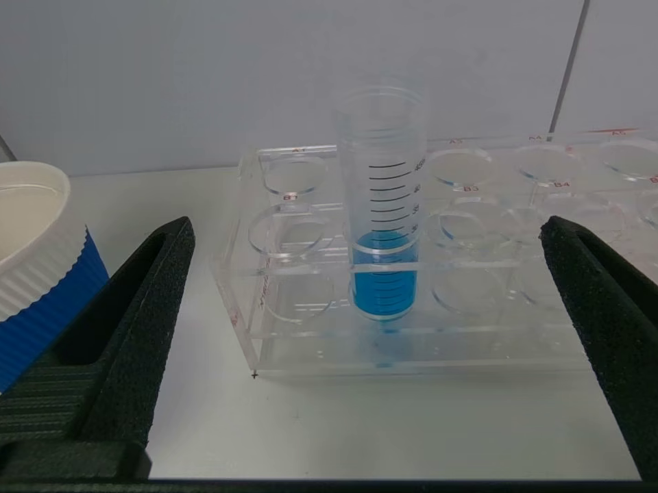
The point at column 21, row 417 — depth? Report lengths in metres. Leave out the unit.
0.064
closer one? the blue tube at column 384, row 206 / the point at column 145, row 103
blue tube at column 384, row 206
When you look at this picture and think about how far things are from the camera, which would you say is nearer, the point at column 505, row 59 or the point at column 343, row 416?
point at column 343, row 416
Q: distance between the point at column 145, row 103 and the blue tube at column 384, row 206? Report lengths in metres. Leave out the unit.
0.234
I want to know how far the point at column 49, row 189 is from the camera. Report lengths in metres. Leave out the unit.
0.190
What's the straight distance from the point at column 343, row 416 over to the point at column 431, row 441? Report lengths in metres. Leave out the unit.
0.040
